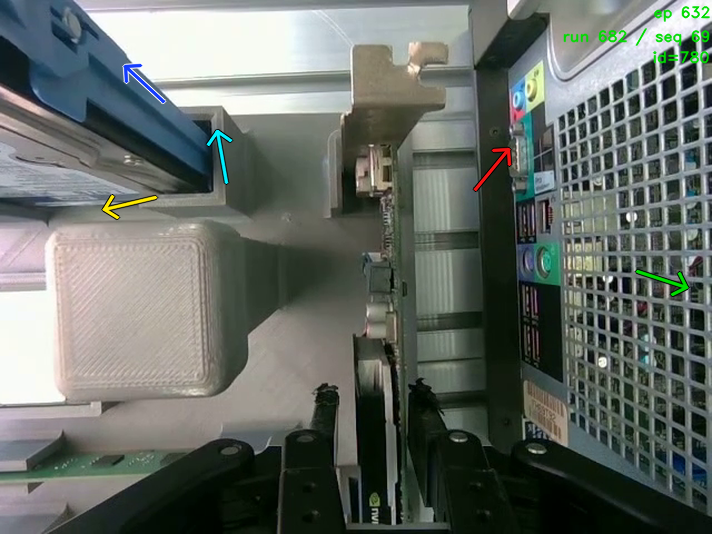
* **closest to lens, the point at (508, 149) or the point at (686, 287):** the point at (686, 287)
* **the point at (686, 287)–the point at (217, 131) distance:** 15.6cm
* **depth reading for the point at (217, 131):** 16.6cm
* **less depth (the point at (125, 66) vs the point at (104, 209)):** the point at (125, 66)
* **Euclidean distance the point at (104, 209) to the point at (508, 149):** 18.5cm
